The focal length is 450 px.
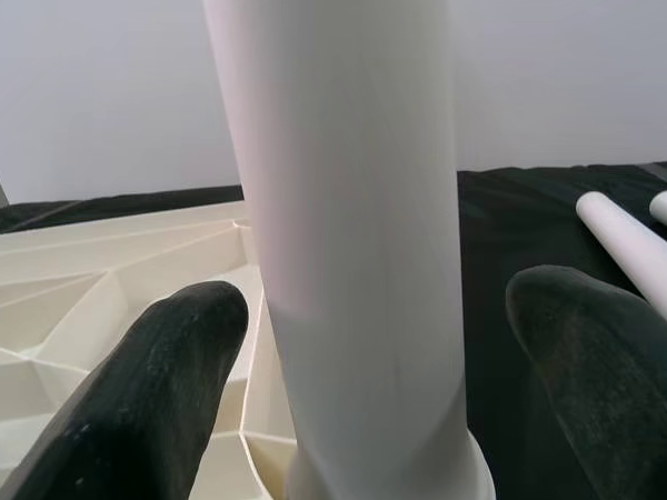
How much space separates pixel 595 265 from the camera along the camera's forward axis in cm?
31.1

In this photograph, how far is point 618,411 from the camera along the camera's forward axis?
6.4 cm

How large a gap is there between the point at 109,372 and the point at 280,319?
0.030m

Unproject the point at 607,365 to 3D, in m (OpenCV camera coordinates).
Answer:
(0.041, 0.017, 0.066)

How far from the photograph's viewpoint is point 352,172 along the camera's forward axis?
71mm

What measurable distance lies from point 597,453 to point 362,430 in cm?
4.0

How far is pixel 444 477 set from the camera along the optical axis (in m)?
0.091

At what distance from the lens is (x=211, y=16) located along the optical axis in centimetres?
7.0

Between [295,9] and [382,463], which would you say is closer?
[295,9]

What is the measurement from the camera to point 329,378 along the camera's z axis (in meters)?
0.084

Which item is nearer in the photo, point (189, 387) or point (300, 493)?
point (189, 387)

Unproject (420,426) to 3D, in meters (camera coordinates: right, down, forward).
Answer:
(0.017, 0.034, 0.086)

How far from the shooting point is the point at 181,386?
70mm

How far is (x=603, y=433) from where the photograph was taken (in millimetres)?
68

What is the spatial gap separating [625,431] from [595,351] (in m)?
0.012

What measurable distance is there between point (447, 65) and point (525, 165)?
0.537m

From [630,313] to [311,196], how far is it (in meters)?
0.053

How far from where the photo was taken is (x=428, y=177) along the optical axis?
0.075m

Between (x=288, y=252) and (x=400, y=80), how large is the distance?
0.109ft

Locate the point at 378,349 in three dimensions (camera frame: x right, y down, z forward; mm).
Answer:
(8, 18, 81)
